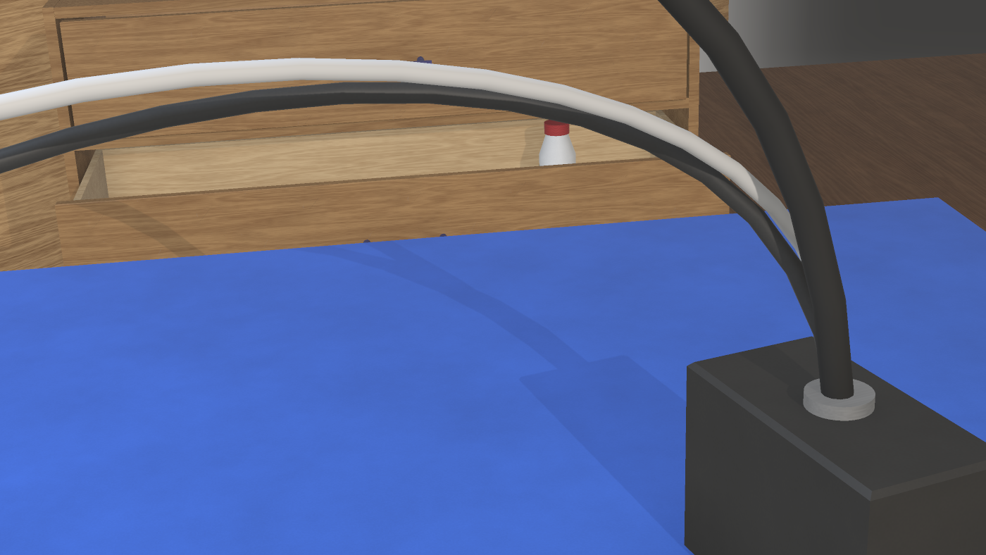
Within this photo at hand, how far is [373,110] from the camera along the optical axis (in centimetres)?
166.2

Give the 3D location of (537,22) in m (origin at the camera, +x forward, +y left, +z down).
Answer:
(1.651, -0.050, -0.291)

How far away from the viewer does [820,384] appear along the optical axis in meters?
0.490

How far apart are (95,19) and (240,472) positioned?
107.7 cm

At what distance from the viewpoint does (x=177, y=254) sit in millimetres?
1499

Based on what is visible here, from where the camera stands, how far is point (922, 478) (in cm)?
44.6

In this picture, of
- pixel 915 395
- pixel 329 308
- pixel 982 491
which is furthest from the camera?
pixel 329 308

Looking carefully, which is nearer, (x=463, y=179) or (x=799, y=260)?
(x=799, y=260)

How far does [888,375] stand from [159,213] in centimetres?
95.3

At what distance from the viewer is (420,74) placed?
387mm

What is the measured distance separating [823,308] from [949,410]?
0.726 ft

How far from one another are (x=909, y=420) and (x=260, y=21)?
124.1 cm

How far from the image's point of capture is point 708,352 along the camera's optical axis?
733 mm

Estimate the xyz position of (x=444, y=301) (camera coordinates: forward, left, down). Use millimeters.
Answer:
(810, 27, 14)

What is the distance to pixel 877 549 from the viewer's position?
0.445 metres

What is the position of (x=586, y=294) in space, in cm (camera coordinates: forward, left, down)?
(81.2, -5.3, 1.0)

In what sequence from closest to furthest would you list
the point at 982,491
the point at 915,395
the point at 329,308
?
the point at 982,491 → the point at 915,395 → the point at 329,308

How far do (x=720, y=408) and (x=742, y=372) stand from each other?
1.7cm

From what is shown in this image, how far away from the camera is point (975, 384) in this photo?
2.254 feet

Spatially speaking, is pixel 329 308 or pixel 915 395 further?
pixel 329 308

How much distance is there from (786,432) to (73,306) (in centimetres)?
48.4

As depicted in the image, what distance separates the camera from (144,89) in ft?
1.129
